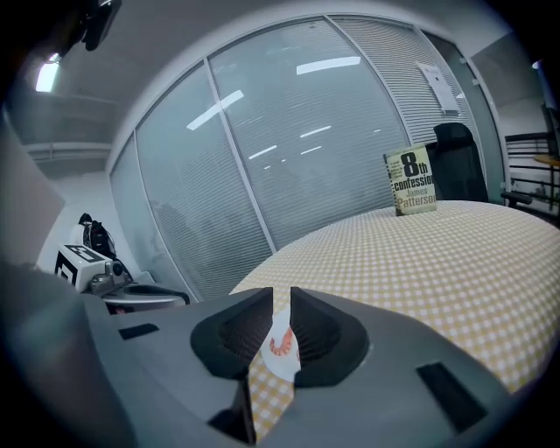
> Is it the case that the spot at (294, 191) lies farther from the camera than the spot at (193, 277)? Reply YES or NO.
NO
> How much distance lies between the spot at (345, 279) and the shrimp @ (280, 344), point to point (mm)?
195
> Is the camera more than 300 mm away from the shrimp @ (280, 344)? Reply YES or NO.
NO
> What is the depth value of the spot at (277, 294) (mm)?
318
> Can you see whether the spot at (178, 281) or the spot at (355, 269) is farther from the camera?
spot at (178, 281)
